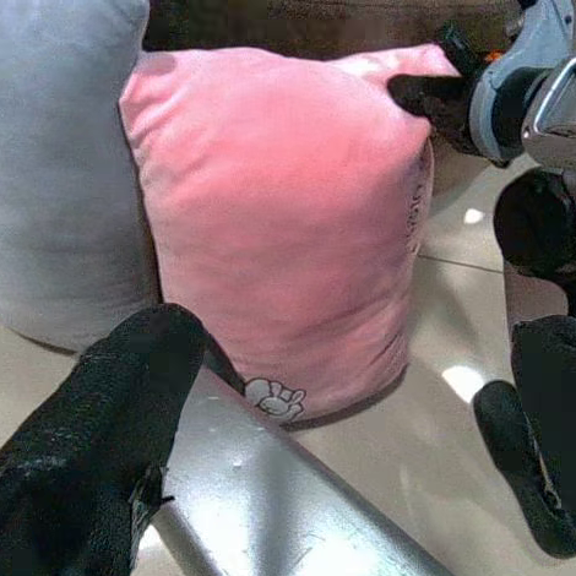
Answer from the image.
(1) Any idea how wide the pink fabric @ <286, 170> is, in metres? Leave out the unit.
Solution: 0.236
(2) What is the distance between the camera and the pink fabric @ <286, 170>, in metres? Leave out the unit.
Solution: 0.363
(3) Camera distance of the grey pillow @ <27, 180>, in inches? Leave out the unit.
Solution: 14.1
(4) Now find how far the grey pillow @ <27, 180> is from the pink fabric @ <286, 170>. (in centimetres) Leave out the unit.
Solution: 18.8
